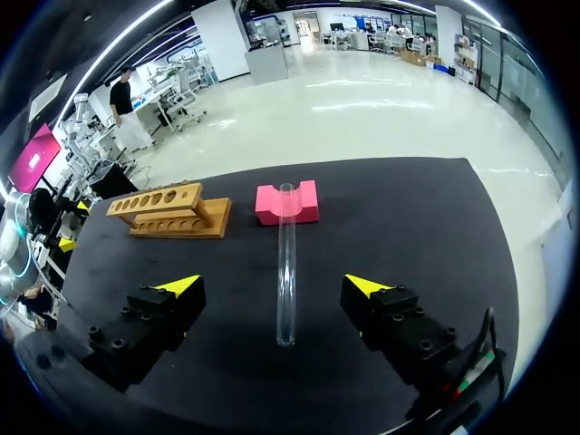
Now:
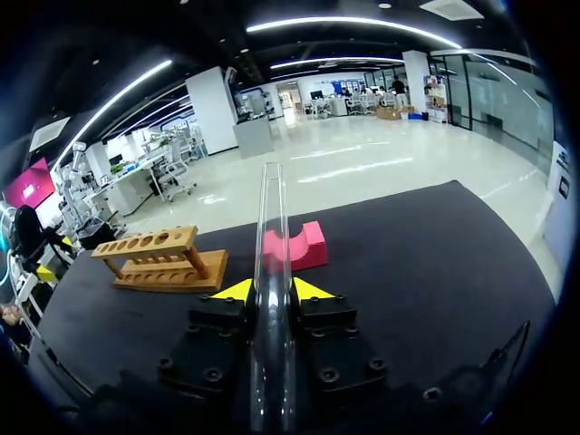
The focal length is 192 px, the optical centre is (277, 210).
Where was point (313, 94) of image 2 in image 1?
[332, 25]
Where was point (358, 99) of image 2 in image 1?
[382, 37]
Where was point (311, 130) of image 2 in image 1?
[329, 60]
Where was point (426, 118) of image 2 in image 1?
[452, 73]
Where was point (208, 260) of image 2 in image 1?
[213, 208]
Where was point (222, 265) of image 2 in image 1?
[226, 212]
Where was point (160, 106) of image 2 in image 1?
[165, 39]
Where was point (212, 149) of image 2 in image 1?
[222, 76]
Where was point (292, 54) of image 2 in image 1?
out of view
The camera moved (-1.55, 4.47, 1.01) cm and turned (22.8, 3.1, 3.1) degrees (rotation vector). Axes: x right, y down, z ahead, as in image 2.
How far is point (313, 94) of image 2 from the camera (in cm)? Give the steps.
In image 1: (332, 25)
Lens distortion: too large to triangulate
Estimated depth ≈ 536.5 cm
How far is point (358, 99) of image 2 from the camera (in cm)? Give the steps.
In image 1: (382, 37)
Lens distortion: too large to triangulate
Estimated depth ≈ 514.9 cm
